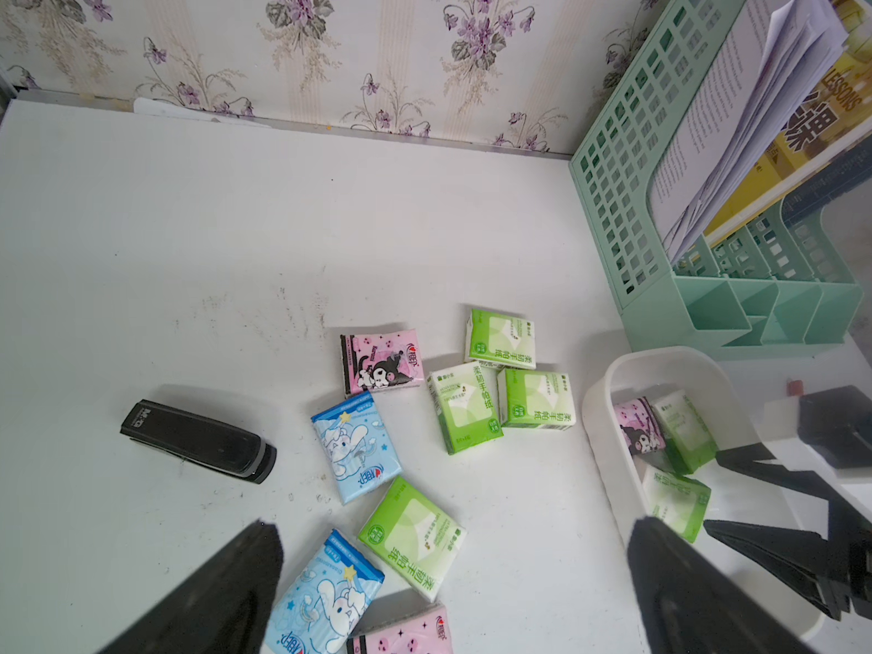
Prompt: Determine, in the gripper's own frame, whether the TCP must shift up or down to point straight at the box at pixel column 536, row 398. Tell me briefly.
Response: Move the gripper down.

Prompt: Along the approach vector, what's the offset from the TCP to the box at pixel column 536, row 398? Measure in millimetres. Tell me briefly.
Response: 239 mm ahead.

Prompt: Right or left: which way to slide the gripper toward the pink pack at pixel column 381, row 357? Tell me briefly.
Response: Looks like left.

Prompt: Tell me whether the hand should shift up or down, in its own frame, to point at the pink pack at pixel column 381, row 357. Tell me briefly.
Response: You'd move down.

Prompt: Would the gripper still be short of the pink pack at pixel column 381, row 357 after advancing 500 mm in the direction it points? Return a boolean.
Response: False

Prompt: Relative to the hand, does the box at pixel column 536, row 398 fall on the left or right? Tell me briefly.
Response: The box at pixel column 536, row 398? right.

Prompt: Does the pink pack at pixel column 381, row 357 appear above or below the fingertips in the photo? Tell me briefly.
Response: The pink pack at pixel column 381, row 357 appears above the fingertips in the photo.

